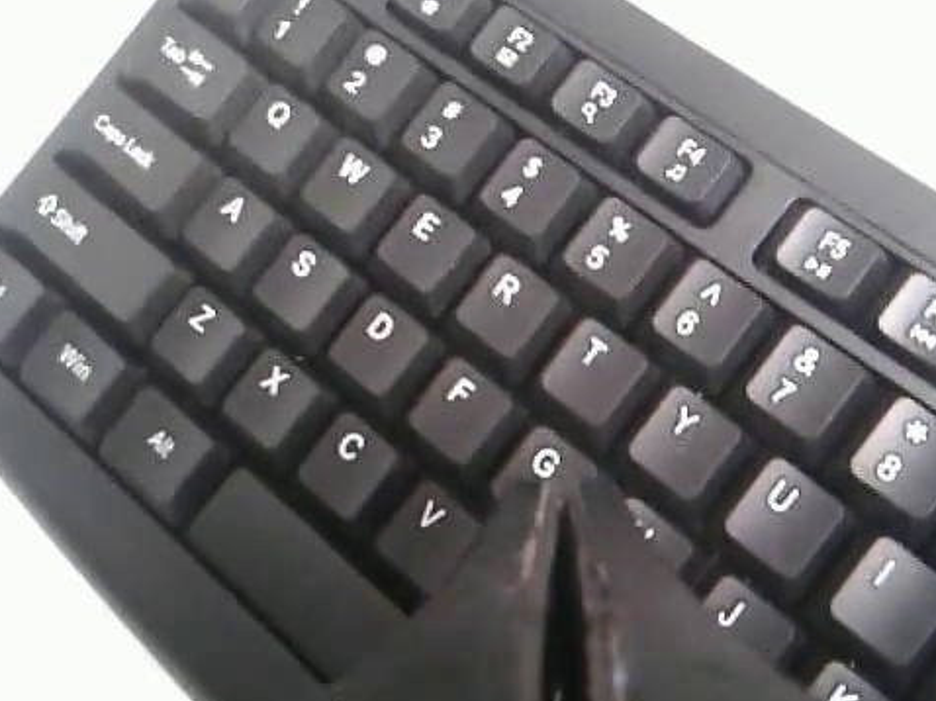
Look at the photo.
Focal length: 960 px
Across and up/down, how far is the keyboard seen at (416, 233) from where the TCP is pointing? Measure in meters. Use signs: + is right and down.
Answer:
[-0.024, -0.030]
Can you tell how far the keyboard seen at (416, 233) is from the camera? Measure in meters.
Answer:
0.172
